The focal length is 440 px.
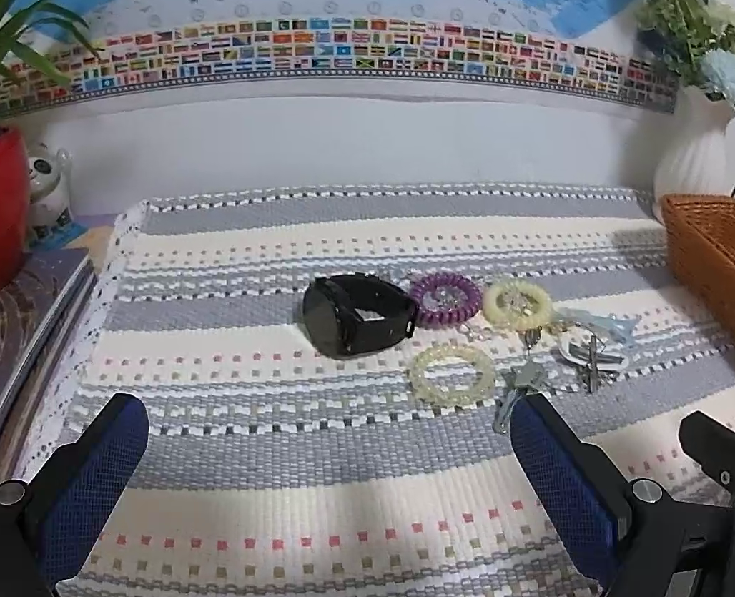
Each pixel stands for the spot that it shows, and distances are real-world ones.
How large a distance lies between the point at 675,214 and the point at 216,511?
0.408 metres

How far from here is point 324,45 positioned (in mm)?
358

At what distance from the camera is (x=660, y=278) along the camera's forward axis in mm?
359

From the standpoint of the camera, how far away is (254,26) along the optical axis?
1.103 feet

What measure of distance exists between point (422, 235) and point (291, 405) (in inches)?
8.09

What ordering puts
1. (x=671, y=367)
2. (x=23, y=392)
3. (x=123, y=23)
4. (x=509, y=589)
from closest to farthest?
(x=509, y=589), (x=23, y=392), (x=671, y=367), (x=123, y=23)

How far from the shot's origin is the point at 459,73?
393 mm

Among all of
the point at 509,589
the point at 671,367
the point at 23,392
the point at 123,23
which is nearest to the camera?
the point at 509,589

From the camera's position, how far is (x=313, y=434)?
0.756 ft

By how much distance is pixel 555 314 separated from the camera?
311mm

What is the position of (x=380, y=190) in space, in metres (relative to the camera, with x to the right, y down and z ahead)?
(0.014, -0.107, 0.430)

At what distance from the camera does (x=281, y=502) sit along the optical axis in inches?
7.75

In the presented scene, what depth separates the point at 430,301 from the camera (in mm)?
324

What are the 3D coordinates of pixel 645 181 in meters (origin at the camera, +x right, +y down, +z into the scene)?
(0.384, -0.150, 0.500)

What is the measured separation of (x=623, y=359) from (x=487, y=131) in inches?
10.89

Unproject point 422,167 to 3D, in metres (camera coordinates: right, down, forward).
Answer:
(0.060, -0.137, 0.448)

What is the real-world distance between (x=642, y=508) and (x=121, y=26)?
0.474m

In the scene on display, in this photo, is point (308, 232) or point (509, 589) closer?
point (509, 589)

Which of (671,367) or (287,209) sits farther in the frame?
(287,209)

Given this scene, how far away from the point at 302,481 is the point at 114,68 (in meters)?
0.398

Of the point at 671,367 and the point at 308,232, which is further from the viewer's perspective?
the point at 308,232

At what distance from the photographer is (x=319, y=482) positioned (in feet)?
0.682

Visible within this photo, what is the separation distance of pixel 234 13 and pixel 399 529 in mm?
413
